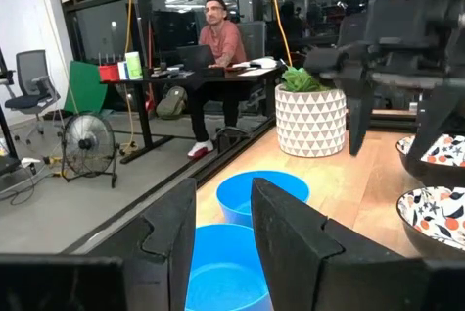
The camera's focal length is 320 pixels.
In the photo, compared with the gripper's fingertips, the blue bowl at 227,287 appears lower.
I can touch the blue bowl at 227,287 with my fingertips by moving 2.2 centimeters to the right, 20.3 centimeters down and 15.9 centimeters forward.
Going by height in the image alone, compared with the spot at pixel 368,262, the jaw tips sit higher.
